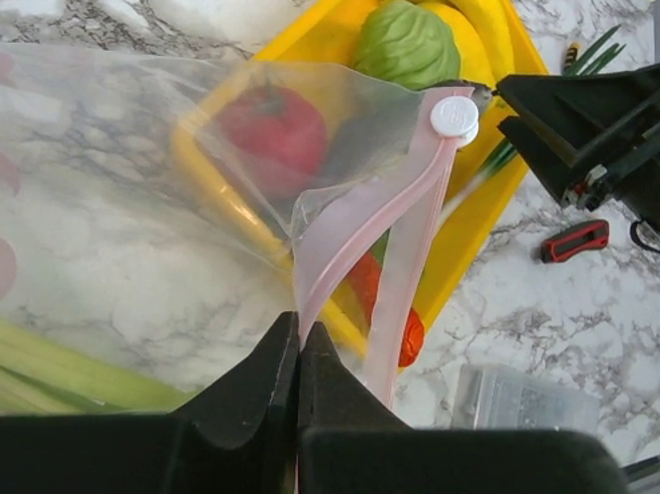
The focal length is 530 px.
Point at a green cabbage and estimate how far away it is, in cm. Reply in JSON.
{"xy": [405, 47], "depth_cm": 39.6}
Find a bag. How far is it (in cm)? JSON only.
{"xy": [111, 215], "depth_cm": 35.3}
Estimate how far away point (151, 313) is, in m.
0.365
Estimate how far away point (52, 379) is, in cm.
32.6
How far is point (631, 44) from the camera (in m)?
0.779
